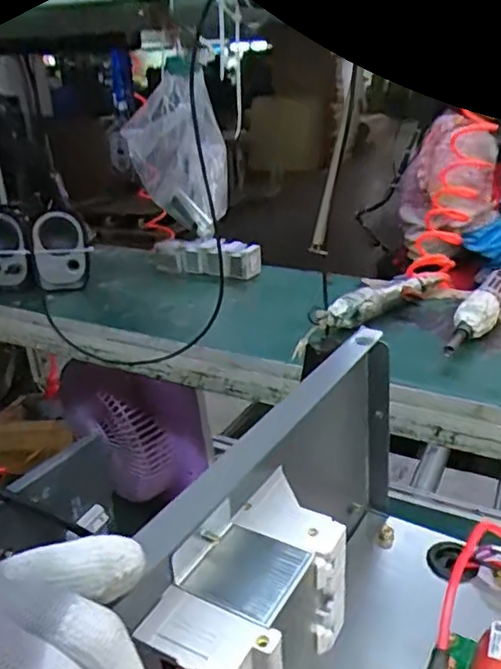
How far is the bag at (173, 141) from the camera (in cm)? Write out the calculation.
Opposite edges: (162, 74), (211, 233)
Physical span ~ 26.7 cm
Span in pixels = sqrt((211 - 162)**2 + (233 - 74)**2) = 166 px
Focal length ~ 590 px
Depth = focal length * physical span / span in pixels = 590 * 26.7 / 166 = 94.9 cm
